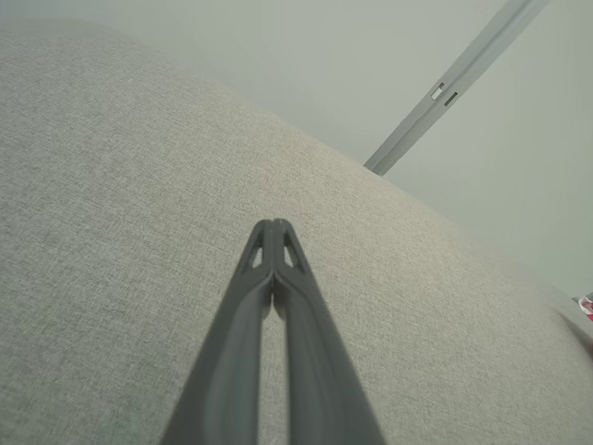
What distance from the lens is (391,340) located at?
0.237 meters

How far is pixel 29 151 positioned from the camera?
0.554 ft

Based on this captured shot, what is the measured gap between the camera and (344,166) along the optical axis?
1.368 feet

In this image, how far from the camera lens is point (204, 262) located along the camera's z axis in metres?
0.189

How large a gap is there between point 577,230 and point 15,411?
127.8cm

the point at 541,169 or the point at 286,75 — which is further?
the point at 541,169

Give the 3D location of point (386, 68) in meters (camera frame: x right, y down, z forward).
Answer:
(0.196, -0.334, 0.665)

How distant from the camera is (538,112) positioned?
731 mm

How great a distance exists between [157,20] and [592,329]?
100.5cm

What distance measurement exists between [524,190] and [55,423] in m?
1.061

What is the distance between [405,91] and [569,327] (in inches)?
20.79

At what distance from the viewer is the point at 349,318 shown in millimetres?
227

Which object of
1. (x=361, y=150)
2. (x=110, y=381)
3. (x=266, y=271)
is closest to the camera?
(x=266, y=271)

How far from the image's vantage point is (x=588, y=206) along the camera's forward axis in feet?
2.961

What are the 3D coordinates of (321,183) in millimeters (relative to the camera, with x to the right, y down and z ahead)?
(27, -43, 336)

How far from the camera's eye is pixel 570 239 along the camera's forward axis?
3.232 feet

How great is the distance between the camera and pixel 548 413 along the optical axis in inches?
11.32

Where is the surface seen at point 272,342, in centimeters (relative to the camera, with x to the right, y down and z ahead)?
(-1.5, 7.2, 18.1)

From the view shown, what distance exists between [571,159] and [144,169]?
101.1 centimetres

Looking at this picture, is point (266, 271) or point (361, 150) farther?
point (361, 150)

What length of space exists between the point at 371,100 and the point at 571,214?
702 millimetres

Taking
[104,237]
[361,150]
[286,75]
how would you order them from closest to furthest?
[104,237]
[286,75]
[361,150]

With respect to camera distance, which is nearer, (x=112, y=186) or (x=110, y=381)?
(x=110, y=381)
